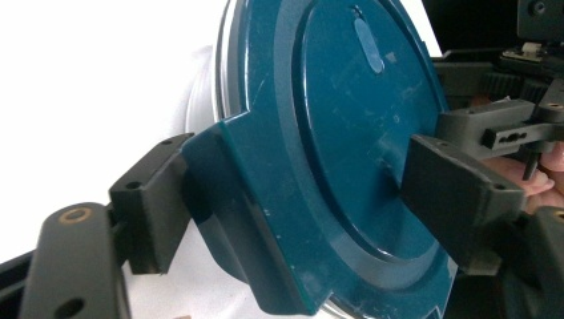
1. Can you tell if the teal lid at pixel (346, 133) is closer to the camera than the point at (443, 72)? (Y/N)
Y
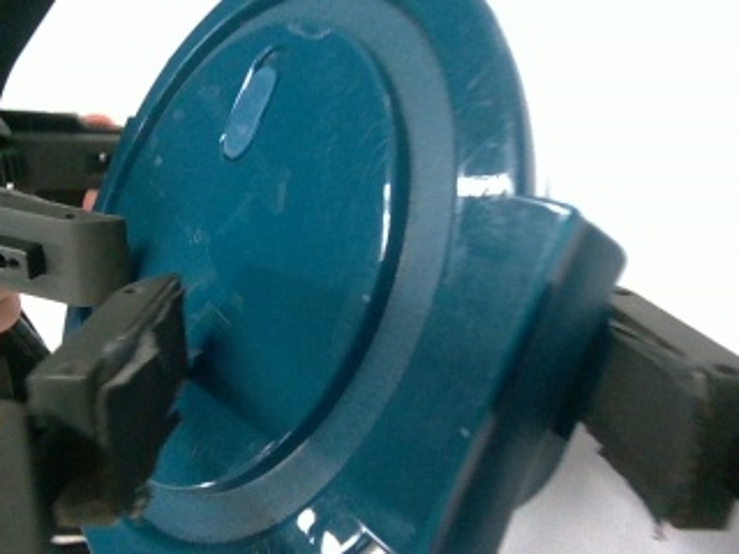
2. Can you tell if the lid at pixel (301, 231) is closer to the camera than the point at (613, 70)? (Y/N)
Y
